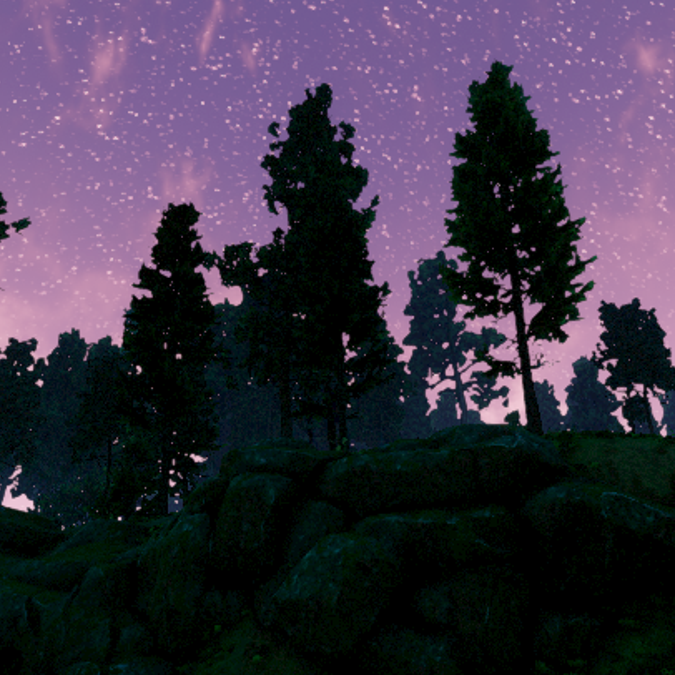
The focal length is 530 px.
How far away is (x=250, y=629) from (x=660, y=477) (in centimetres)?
946

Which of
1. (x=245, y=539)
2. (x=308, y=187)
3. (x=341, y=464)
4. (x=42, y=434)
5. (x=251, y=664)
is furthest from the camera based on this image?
(x=42, y=434)

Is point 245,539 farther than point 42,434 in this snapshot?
No

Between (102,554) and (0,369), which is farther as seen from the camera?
(0,369)

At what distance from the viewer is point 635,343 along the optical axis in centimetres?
6840

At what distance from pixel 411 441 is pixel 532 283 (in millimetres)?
7885

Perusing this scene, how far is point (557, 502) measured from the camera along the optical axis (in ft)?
27.9

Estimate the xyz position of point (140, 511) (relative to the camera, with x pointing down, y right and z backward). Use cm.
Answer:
(1129, -1261, -3390)

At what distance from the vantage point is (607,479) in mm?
11022

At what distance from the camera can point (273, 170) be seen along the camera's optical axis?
45785 millimetres

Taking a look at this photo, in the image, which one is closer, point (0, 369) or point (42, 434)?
point (0, 369)

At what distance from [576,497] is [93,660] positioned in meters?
11.3

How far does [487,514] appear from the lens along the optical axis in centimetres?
903

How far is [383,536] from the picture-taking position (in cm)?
1002

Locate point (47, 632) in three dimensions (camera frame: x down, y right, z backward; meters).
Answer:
(7.58, -7.40, -13.35)

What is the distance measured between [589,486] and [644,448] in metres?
4.83

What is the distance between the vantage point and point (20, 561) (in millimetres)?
16742

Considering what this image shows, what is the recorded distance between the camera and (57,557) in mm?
16653

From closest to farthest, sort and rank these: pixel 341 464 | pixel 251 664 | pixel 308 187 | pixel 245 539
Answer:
pixel 251 664 → pixel 245 539 → pixel 341 464 → pixel 308 187

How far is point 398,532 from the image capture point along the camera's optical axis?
9.88 metres

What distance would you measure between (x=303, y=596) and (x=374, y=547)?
5.19 ft

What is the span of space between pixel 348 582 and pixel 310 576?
0.88m

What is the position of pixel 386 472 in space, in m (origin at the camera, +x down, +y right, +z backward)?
(3.20, 1.16, -12.18)
